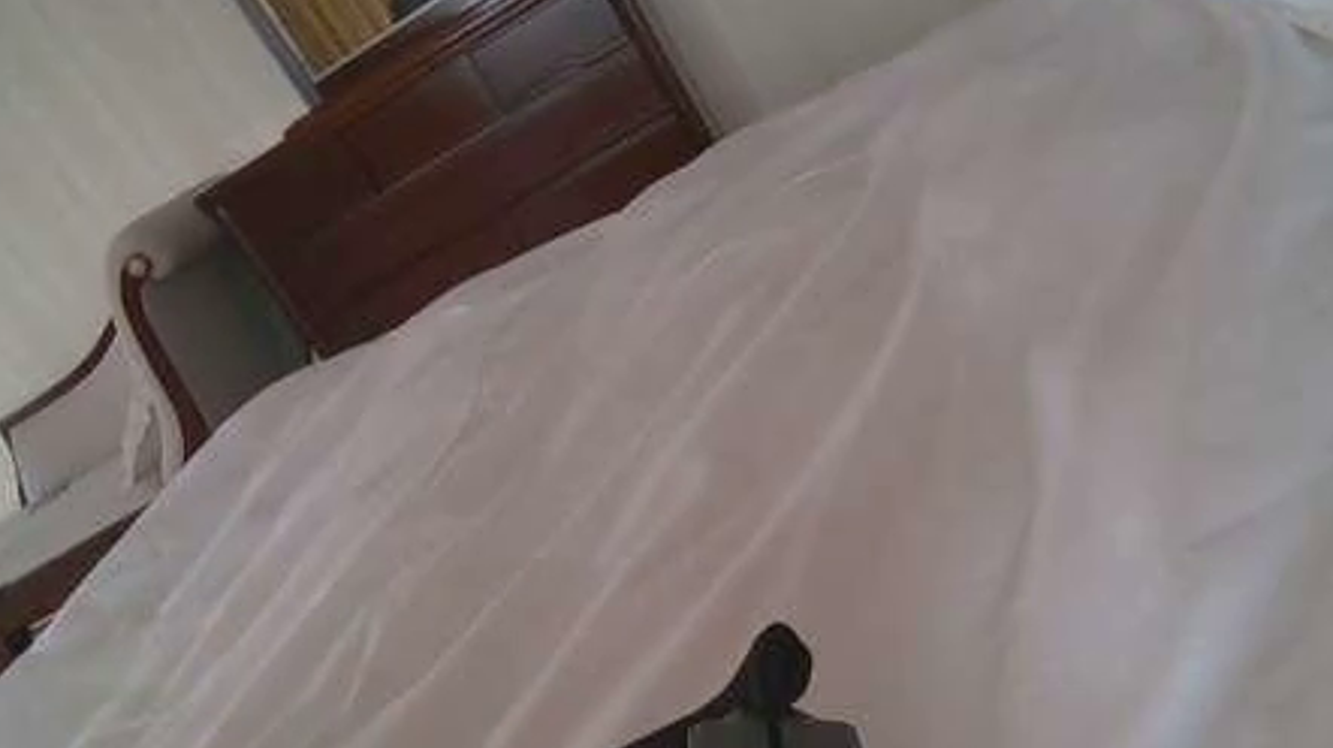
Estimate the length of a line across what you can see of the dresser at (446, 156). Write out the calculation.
Real size ~ 114.3 cm
Endpoints: (251, 259), (660, 44)
Size in pixels = sqrt((660 - 251)**2 + (259 - 44)**2) = 462 px
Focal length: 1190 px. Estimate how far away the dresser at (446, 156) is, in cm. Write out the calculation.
Depth = focal length * real size / size in pixels = 1190 * 114.3 / 462 = 294.4 cm
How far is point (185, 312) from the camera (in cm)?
282.9
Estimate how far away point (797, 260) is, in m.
0.832
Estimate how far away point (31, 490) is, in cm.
357.9
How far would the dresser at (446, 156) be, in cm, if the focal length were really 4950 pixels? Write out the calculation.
Depth = focal length * real size / size in pixels = 4950 * 114.3 / 462 = 1224.6 cm
